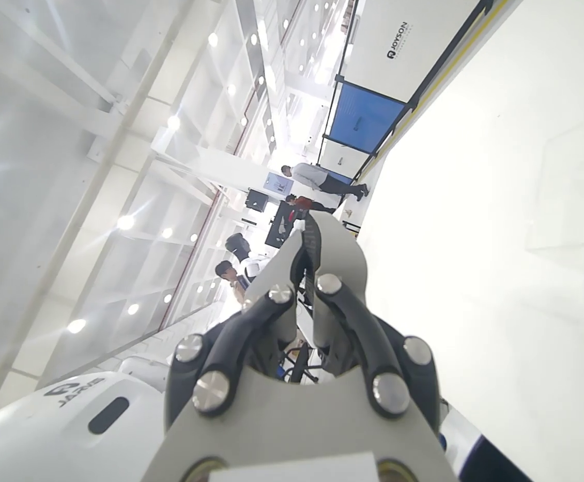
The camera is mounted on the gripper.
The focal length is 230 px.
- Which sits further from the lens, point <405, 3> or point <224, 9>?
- Point <224, 9>
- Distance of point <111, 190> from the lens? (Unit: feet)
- 11.4ft
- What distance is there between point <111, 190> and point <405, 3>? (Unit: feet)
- 13.0ft
